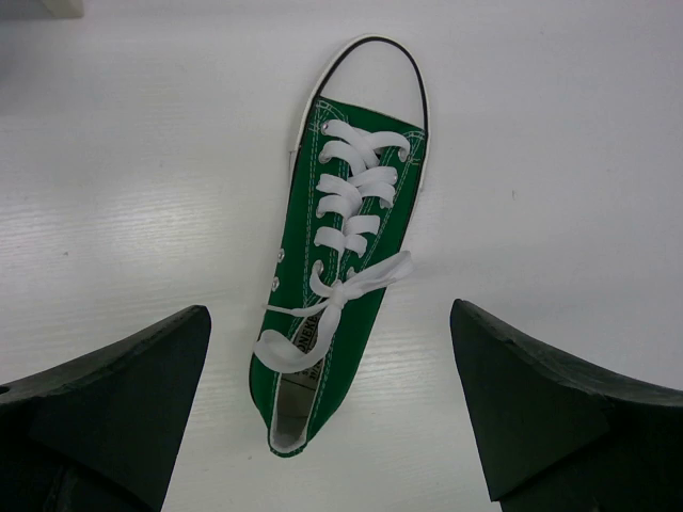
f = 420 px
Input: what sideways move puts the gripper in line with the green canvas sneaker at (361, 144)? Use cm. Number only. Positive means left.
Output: -1.6
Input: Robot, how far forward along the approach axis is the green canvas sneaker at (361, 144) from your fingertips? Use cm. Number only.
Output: 12.8
